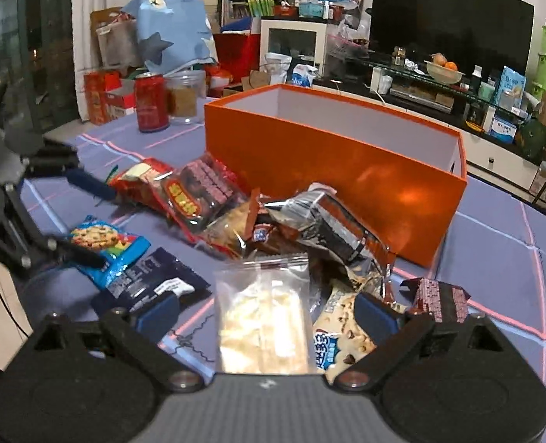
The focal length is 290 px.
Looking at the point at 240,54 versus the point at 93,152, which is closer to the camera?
the point at 93,152

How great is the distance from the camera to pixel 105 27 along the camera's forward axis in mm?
1382

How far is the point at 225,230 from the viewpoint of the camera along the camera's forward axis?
0.858ft

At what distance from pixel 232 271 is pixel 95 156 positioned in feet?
1.259

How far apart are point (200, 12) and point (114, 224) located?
1.670 m

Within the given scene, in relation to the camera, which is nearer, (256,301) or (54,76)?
(256,301)

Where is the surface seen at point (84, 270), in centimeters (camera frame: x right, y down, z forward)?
(-17.4, 4.5, 22.4)

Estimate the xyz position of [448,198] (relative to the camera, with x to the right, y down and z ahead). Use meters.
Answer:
(0.151, -0.020, 0.216)

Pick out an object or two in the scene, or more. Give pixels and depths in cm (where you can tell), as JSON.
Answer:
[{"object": "clear jar", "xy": [184, 101]}, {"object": "dark blue packet", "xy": [149, 281], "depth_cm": 21.4}, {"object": "orange open box", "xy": [339, 161], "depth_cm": 25.6}, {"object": "red can", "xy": [151, 102], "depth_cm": 48.0}]

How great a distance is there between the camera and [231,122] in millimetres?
301

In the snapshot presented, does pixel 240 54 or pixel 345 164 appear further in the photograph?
pixel 240 54

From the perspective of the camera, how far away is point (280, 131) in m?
0.274

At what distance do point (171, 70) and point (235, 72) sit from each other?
662 millimetres

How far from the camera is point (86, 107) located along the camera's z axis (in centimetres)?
177.2

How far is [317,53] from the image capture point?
1.560 metres

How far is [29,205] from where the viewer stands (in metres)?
0.308

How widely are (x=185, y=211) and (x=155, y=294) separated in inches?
4.05

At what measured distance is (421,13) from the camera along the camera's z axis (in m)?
1.219
